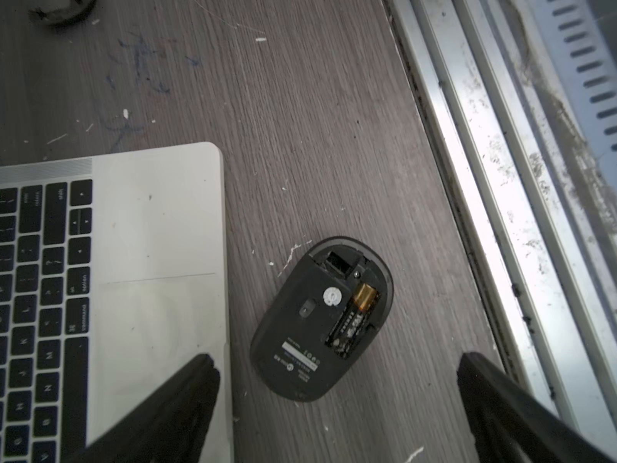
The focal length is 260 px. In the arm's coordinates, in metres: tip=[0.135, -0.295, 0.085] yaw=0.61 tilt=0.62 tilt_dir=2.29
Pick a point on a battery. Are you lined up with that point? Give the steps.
Battery: at (357, 314)
Going straight down, the gripper lands at: (340, 332)
Offset right in the image ≈ 0.009 m
Offset up in the image ≈ 0.010 m
Image right, in the arm's axes = (cos(yaw), sin(yaw)) = (cos(0.61), sin(0.61)) = (0.820, 0.573)
Image up, in the arm's axes = (-sin(yaw), cos(yaw)) = (-0.573, 0.820)
Move = offset right × image right + offset up × image up = 0.009 × (0.820, 0.573) + 0.010 × (-0.573, 0.820) = (0.002, 0.013) m
Goal = tip + move = (0.135, -0.295) + (0.002, 0.013) = (0.137, -0.282) m
Distance to move = √(0.002² + 0.013²) = 0.013 m
Lined up (within 0.02 m)? 0.013 < 0.02, so yes
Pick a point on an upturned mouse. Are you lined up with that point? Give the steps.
Upturned mouse: at (319, 320)
Going straight down, the gripper lands at: (340, 332)
Offset right in the image ≈ -0.012 m
Offset up in the image ≈ 0.007 m
Image right, in the arm's axes = (cos(yaw), sin(yaw)) = (cos(0.61), sin(0.61)) = (0.820, 0.573)
Image up, in the arm's axes = (-sin(yaw), cos(yaw)) = (-0.573, 0.820)
Move = offset right × image right + offset up × image up = -0.012 × (0.820, 0.573) + 0.007 × (-0.573, 0.820) = (-0.014, -0.001) m
Goal = tip + move = (0.135, -0.295) + (-0.014, -0.001) = (0.121, -0.296) m
Distance to move = √((-0.014)² + (-0.001)²) = 0.014 m
Lined up (within 0.02 m)? 0.014 < 0.02, so yes
